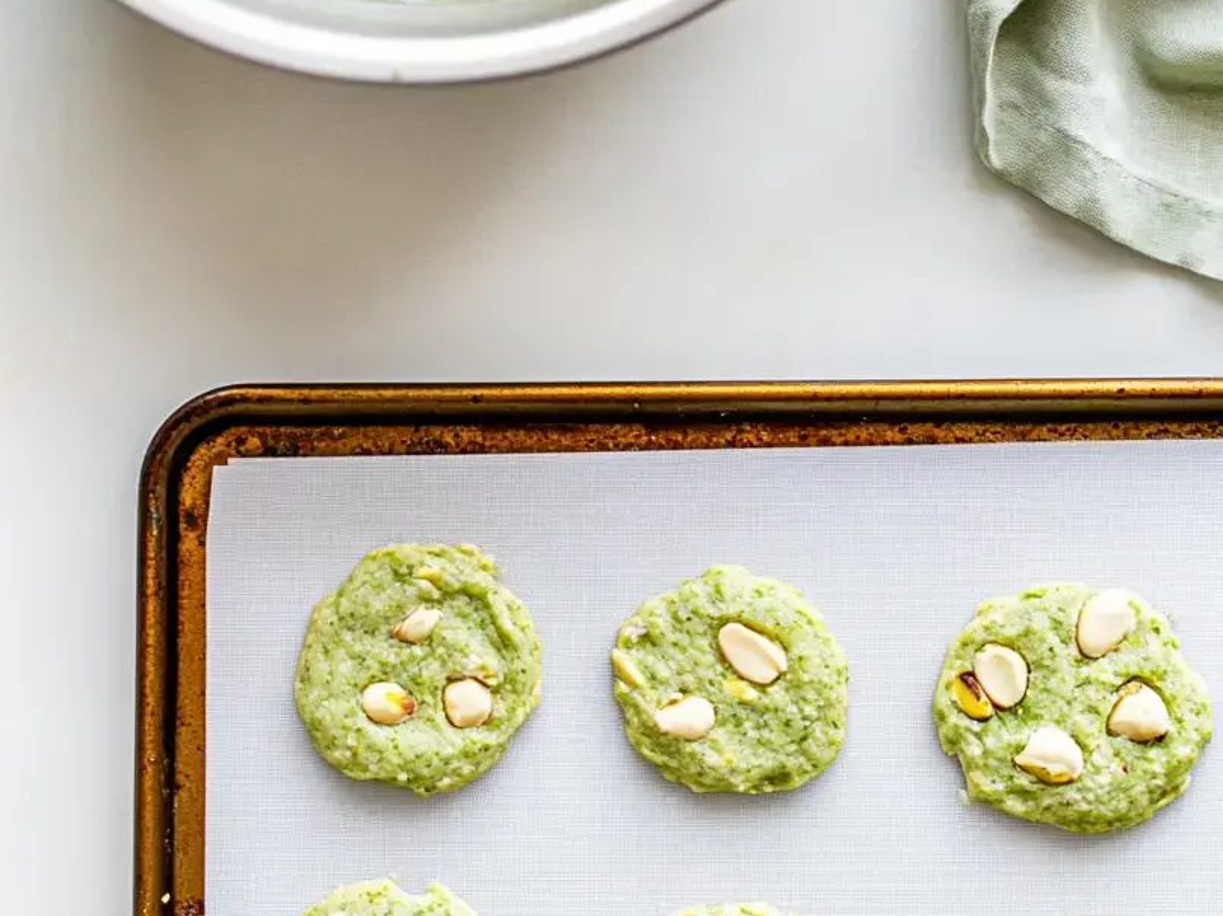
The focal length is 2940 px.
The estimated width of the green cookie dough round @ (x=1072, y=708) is 5.2 centimeters.
